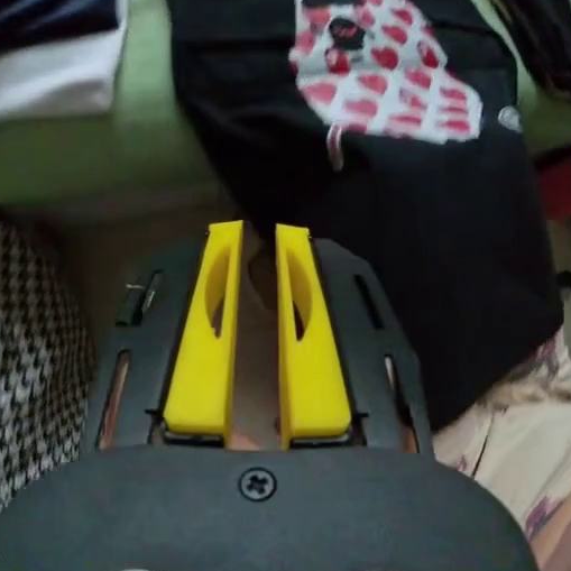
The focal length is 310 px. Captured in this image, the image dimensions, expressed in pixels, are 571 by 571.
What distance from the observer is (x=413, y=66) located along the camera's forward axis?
1.085 ft

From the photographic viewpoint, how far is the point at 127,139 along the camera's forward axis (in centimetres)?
28.5

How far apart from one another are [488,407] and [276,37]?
1.685 ft

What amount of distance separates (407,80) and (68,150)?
0.419m

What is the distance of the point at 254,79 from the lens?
0.298 meters

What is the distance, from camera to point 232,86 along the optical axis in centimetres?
29.3

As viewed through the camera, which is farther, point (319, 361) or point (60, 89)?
point (60, 89)

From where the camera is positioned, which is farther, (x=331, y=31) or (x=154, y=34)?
(x=331, y=31)

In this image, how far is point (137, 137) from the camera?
0.288 meters

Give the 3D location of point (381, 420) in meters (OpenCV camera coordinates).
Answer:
(0.022, 0.031, 0.069)

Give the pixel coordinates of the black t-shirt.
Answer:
[394, 182]

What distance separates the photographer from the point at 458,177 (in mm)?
257

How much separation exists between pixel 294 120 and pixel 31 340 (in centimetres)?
52.2

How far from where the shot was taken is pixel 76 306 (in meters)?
0.587

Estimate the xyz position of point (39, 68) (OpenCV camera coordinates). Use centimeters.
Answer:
(-25.4, -21.6, 21.0)

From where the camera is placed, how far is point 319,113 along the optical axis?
1.015ft

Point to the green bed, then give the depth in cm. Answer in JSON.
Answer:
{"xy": [57, 159], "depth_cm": 27.0}

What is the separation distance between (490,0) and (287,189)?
0.589 m

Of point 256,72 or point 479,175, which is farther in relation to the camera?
point 256,72
